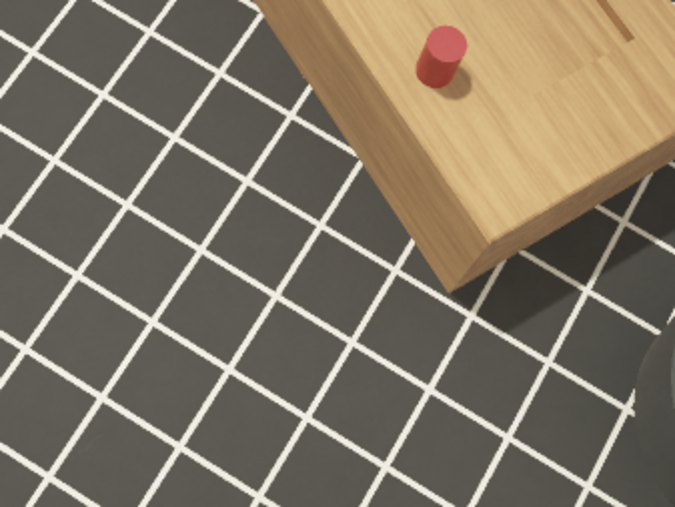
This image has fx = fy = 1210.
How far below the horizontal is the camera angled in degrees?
About 70 deg.
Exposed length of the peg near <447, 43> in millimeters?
About 11 mm.
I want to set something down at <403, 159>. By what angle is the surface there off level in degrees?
About 90 deg.
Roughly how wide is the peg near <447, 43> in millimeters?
About 8 mm.
